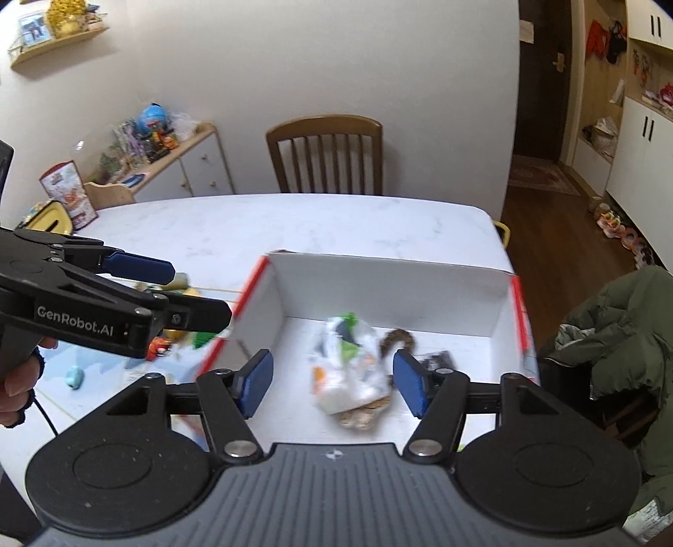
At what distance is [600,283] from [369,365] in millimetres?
1753

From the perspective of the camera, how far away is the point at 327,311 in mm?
390

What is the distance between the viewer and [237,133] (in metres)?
1.235

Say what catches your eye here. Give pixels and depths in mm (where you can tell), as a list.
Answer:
- wooden chair [326,156]: 1179 mm
- crumpled clear plastic bag [351,366]

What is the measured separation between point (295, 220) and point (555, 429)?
572 millimetres

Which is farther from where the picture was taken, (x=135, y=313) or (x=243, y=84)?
(x=243, y=84)

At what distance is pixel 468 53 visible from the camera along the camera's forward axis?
83.8cm

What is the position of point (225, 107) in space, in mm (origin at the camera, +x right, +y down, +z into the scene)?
(-465, -744, 1149)

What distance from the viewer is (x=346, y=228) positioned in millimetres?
553

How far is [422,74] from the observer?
94.0 centimetres

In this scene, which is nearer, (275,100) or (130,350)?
(130,350)

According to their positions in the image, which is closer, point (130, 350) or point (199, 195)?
point (130, 350)

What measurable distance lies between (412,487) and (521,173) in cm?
277.4

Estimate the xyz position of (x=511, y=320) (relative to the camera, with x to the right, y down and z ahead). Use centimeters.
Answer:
(17.2, 3.8, 26.9)

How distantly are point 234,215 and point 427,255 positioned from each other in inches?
16.00

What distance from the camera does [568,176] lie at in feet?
6.966

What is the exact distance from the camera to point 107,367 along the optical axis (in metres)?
0.378

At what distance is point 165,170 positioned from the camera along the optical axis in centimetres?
95.4
